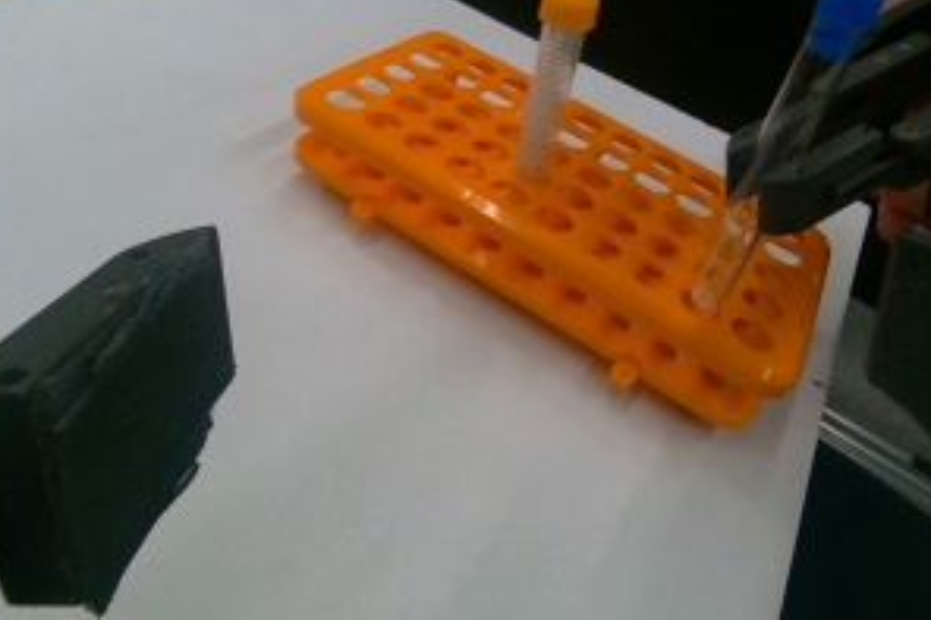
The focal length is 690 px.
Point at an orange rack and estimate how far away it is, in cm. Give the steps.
Location: (586, 240)
Opposite edges: (313, 82), (804, 358)
Apparent span = √((804 - 313)² + (358 - 82)²) = 563 px
Actual span ≈ 24.1 cm
Distance = focal length × actual span / apparent span = 690 × 24.1 / 563 = 29.5 cm
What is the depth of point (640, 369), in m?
0.276
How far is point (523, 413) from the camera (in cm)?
26.9
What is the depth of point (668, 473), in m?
0.265
